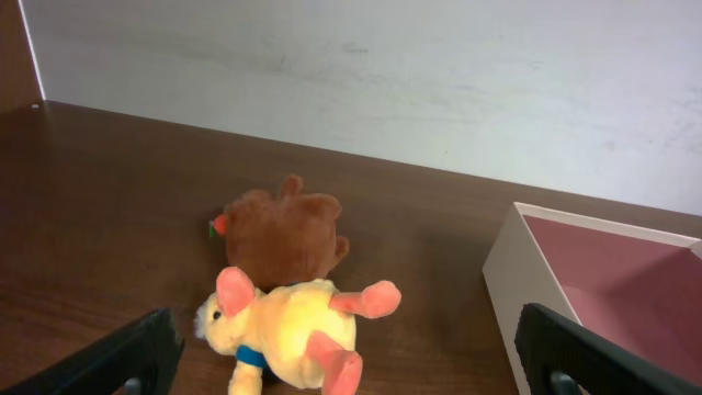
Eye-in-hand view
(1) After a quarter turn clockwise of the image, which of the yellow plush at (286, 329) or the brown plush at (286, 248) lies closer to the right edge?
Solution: The brown plush.
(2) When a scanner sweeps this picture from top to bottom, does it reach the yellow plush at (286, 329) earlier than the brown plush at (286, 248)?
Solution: No.
